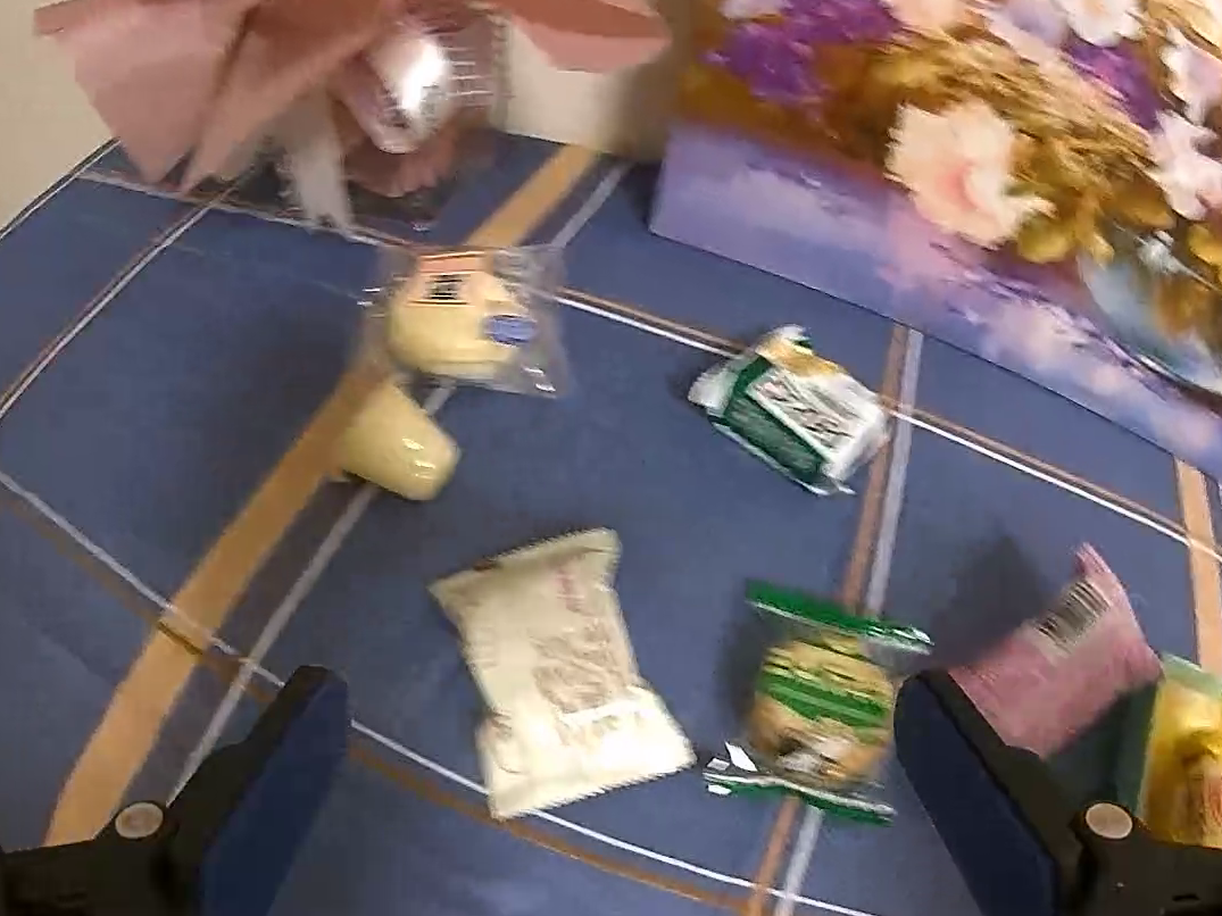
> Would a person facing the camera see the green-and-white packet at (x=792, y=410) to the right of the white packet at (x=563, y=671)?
No.
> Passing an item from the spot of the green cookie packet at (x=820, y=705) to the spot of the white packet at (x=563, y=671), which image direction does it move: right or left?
Left.
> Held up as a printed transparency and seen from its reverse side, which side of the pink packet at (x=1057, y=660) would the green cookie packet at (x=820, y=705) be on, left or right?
Right.
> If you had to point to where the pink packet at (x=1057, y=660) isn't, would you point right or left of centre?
Left.
